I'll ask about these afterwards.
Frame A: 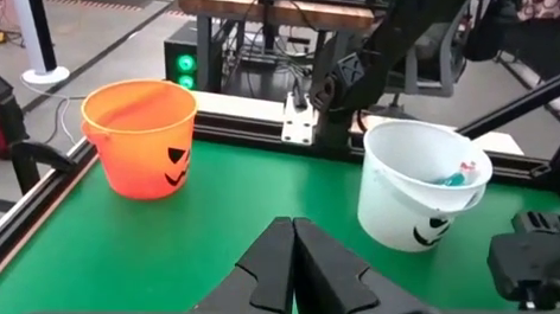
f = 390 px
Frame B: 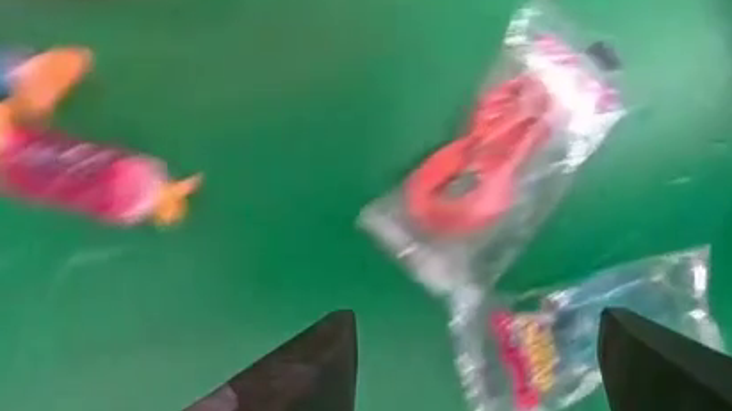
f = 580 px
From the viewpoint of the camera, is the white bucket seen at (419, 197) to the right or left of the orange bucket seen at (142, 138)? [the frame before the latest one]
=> Right
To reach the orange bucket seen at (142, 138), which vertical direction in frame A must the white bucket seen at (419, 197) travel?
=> Up
